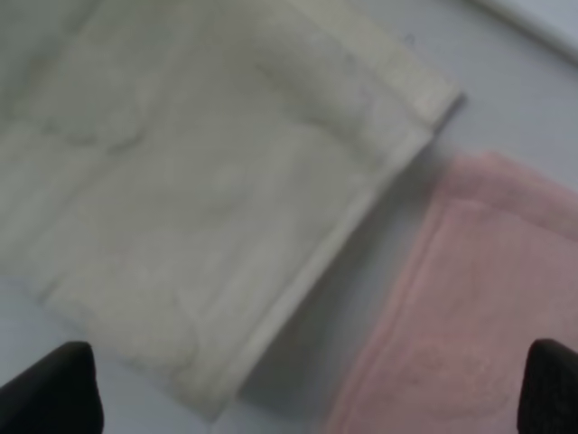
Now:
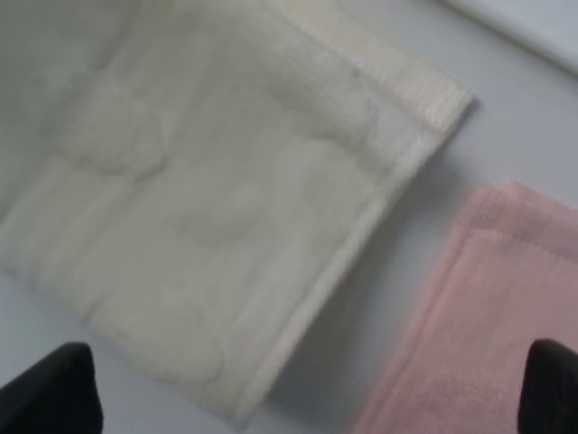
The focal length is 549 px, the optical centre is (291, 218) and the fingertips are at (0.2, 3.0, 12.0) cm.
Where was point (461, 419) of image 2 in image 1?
[444, 391]
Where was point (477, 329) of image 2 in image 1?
[458, 301]
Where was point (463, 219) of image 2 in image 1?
[442, 190]
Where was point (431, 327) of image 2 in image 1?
[412, 300]
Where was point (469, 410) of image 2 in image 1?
[452, 383]
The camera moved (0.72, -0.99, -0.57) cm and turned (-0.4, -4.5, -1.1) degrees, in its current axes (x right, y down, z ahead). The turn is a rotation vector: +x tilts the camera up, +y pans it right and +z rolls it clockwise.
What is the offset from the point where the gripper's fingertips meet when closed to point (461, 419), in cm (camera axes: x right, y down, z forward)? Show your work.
Match in image 1: (444, 391)
Lens distortion: small
With the camera's turn undone = (444, 391) rotated by (0.4, 4.5, 1.1) degrees = (488, 394)
Disparity in x = 488 - 461 = 27 px
Pixels from centre = 488 - 291 = 197 px
Depth = (focal length · move right - pixels from centre · move ahead) / disparity = (549 · 0.72 - 197 · (-0.57)) / 27 = (395.28 - (-112.29)) / 27 = 507.57 / 27 = 18.8 cm
Right of the camera = (x - centre x) · depth / focal length = (461 - 291) · 18.8 / 549 = 5.8 cm
Down from the camera = (y - centre y) · depth / focal length = (419 - 218) · 18.8 / 549 = 6.9 cm
From the fingertips = (right, down, depth) - fingertips = (5.8, 6.9, 18.8) - (0.2, 3.0, 12.0) = (5.6, 3.9, 6.8) cm
Would closing now pinch that exact spot? no
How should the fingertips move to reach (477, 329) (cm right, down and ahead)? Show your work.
Match in image 1: (458, 301)
Lens distortion: small
With the camera's turn undone = (458, 301) rotated by (0.4, 4.5, 1.1) degrees = (504, 303)
Disparity in x = 504 - 477 = 27 px
Pixels from centre = 504 - 291 = 213 px
Depth = (focal length · move right - pixels from centre · move ahead) / disparity = (549 · 0.72 - 213 · (-0.57)) / 27 = (395.28 - (-121.41)) / 27 = 516.69 / 27 = 19.1 cm
Right of the camera = (x - centre x) · depth / focal length = (477 - 291) · 19.1 / 549 = 6.5 cm
Down from the camera = (y - centre y) · depth / focal length = (329 - 218) · 19.1 / 549 = 3.9 cm
From the fingertips = (right, down, depth) - fingertips = (6.5, 3.9, 19.1) - (0.2, 3.0, 12.0) = (6.3, 0.9, 7.1) cm
Would closing now pinch that exact spot? no
